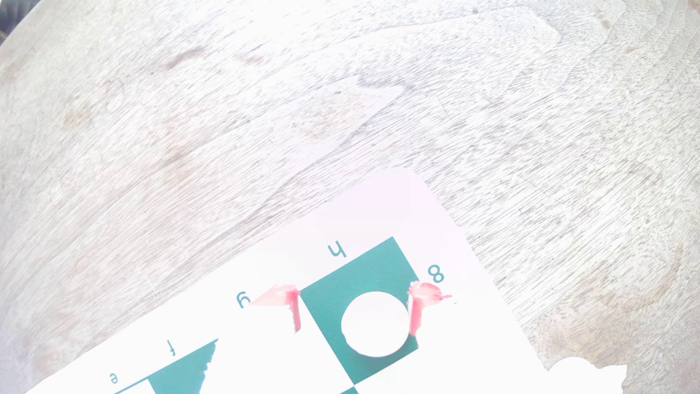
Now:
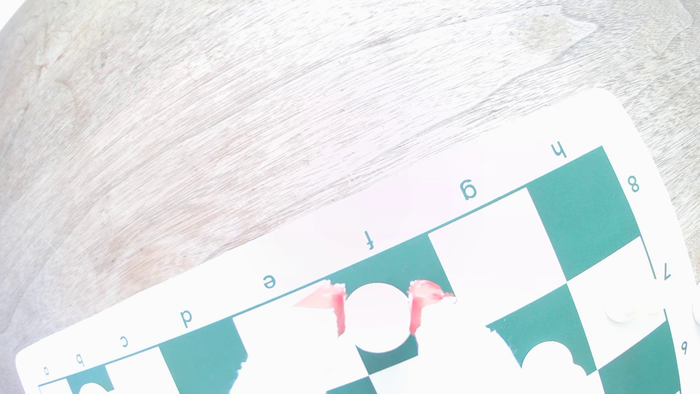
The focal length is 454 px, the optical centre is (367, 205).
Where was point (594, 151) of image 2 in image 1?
[382, 245]
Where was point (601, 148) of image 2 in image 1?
[391, 239]
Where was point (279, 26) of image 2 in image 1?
[104, 151]
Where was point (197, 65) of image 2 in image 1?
[54, 191]
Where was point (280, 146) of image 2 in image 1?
[107, 266]
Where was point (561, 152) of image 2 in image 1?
[340, 252]
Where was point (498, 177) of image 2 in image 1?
[273, 286]
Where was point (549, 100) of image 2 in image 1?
[330, 194]
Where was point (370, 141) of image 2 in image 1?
[166, 259]
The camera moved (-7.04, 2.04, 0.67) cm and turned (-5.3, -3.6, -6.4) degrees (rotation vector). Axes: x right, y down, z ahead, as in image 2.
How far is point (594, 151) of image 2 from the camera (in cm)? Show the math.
Same point in image 1: (382, 245)
Lens distortion: too large to triangulate
Depth by eye ≈ 14.8 cm
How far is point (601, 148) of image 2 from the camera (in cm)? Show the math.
Same point in image 1: (391, 239)
Lens distortion: too large to triangulate
Depth by eye ≈ 14.8 cm
